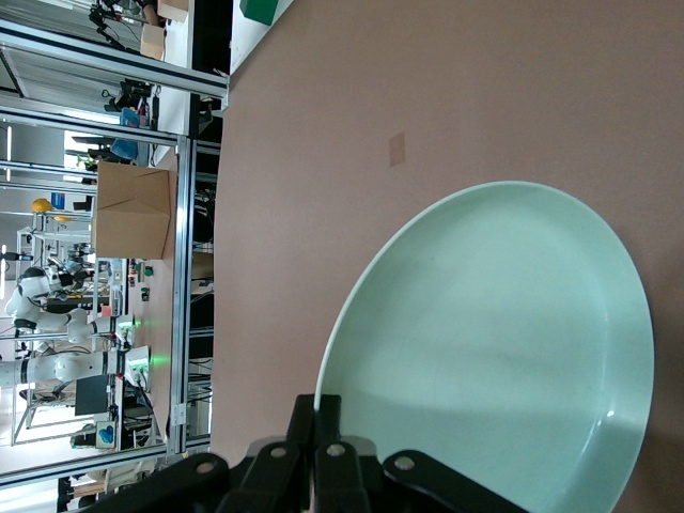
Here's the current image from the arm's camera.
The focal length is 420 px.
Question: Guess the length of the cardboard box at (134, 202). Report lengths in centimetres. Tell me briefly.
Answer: Looks like 37 centimeters.

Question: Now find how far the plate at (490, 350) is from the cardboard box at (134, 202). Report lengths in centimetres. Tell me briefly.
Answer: Best guess: 168 centimeters.

